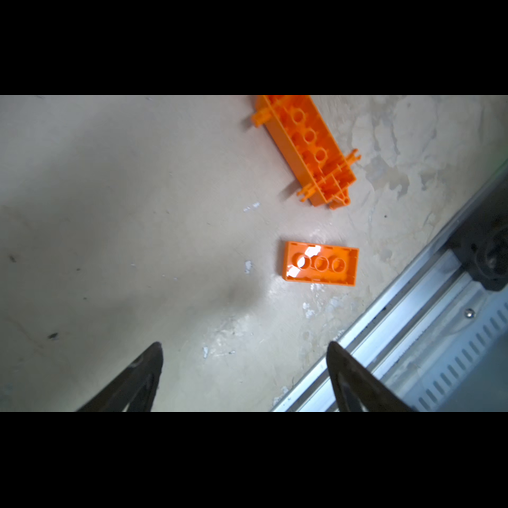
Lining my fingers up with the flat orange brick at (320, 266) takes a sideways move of 2.7 in to the right.
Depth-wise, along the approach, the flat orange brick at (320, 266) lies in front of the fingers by 2.9 in.
